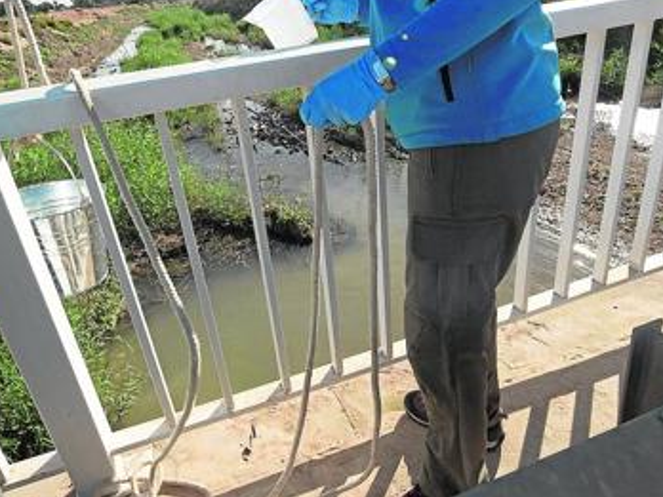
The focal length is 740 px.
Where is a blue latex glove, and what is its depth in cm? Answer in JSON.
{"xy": [343, 96], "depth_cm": 113.7}
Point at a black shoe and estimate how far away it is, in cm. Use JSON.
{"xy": [420, 417], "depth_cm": 175.5}
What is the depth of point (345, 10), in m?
1.51
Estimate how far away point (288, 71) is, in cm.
138.6
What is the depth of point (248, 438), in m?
1.78
